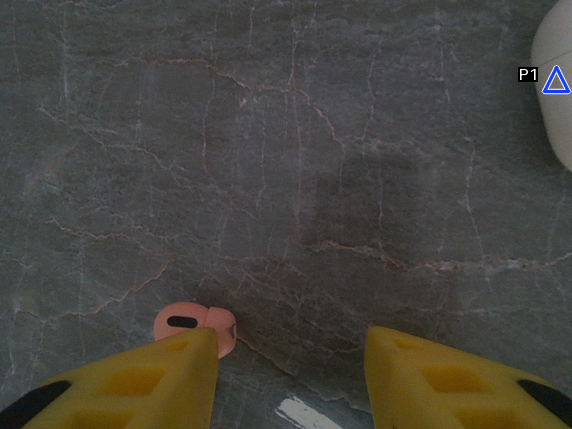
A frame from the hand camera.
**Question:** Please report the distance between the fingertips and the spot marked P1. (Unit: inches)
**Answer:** 3.4 inches

